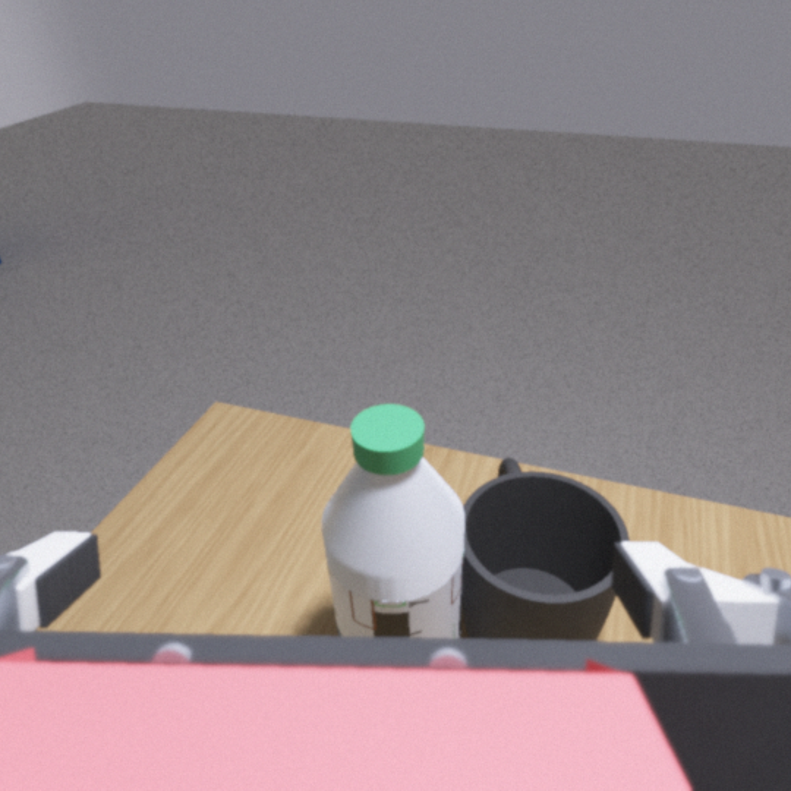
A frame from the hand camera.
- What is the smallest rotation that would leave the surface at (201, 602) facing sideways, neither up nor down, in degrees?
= 90
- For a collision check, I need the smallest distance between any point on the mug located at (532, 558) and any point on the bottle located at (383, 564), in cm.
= 0.4
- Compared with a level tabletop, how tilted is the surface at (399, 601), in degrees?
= 89
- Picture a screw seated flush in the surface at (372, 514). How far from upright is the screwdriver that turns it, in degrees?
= 61
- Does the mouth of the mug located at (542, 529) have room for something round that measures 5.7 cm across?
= yep
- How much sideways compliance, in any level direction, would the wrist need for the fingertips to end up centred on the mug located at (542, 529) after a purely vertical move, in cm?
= 16.3
